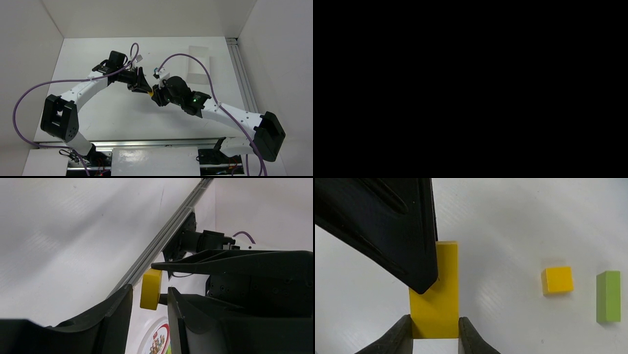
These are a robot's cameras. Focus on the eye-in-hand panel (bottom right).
- checking depth order, the lime-green block seen at 608,296 or the flat yellow block seen at 435,290 nearer the camera?
A) the lime-green block
B) the flat yellow block
- B)
- The lime-green block seen at 608,296 — how wide is it in reality?
A) 23 mm
B) 47 mm
- A)
- Okay, and how long is the lime-green block seen at 608,296?
A) 27 mm
B) 51 mm
C) 14 mm
- B)
- Depth estimate for the small yellow cube seen at 558,280, please.
A) 271 mm
B) 581 mm
- A)
